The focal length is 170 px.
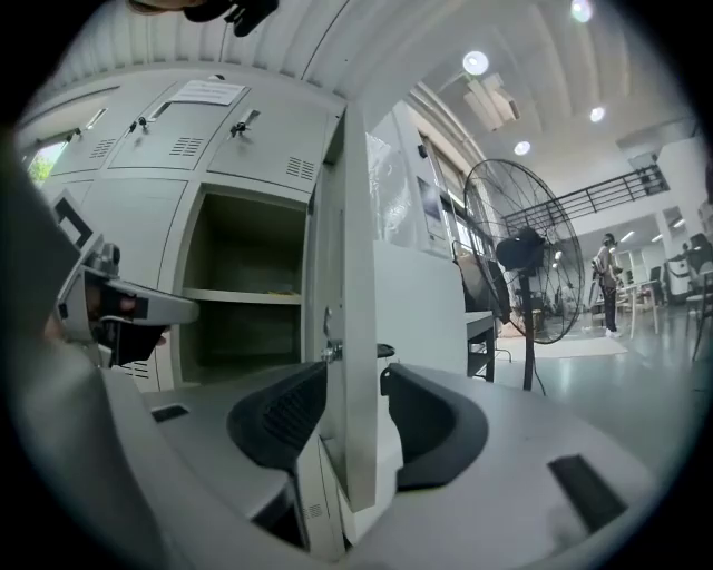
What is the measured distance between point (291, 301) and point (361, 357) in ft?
0.980

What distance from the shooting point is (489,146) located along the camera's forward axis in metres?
2.934

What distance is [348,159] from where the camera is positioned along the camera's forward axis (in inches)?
4.73

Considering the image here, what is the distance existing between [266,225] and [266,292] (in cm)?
30.4

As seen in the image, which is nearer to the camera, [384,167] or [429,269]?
[429,269]

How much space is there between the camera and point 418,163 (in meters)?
1.689

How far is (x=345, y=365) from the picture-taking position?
9.9 cm

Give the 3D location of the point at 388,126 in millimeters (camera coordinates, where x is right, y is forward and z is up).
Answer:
(356, 1548, 1828)

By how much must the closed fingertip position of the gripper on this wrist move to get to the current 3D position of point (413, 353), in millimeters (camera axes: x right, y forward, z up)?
(146, 280, -129)

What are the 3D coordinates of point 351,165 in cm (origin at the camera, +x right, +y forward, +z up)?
(-0.5, 12.0, 9.4)

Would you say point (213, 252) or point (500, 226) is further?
point (500, 226)

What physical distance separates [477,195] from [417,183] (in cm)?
411.0

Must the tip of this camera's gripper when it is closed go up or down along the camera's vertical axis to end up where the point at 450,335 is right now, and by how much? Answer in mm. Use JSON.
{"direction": "down", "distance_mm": 129}

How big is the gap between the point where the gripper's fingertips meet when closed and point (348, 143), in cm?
17.6

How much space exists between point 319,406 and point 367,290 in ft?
0.257

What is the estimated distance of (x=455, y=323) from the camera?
524 millimetres

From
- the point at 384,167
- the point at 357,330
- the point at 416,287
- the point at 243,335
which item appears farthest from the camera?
the point at 384,167

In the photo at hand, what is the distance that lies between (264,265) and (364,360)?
2.264 feet

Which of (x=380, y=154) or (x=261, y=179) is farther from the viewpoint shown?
(x=380, y=154)

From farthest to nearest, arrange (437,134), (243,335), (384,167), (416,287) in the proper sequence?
(437,134) → (384,167) → (243,335) → (416,287)

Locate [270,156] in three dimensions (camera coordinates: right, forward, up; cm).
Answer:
(-21.6, 32.7, 30.5)

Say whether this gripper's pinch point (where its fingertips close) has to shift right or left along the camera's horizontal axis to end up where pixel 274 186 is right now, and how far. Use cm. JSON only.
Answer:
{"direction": "left", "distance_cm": 18.2}

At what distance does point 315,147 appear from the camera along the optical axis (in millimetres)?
403

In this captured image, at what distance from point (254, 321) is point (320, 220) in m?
0.593

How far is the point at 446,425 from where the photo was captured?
0.149ft

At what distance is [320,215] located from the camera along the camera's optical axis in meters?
0.208

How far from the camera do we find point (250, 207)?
348mm
